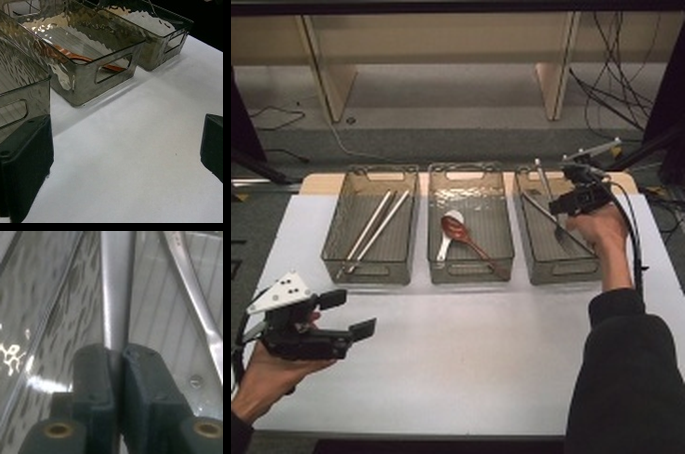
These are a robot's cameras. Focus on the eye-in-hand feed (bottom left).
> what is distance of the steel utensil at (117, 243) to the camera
Measured from the camera, the steel utensil at (117, 243) is 8.5 cm away.
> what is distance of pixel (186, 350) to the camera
Measured from the camera, pixel (186, 350) is 23.0 cm away.
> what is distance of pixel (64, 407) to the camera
Measured from the camera, pixel (64, 407) is 8.8 cm away.
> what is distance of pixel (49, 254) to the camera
Measured from the camera, pixel (49, 254) is 22.2 cm away.
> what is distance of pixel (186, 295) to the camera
Measured from the camera, pixel (186, 295) is 24.1 cm away.
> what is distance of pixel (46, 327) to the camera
Measured from the camera, pixel (46, 327) is 23.7 cm away.
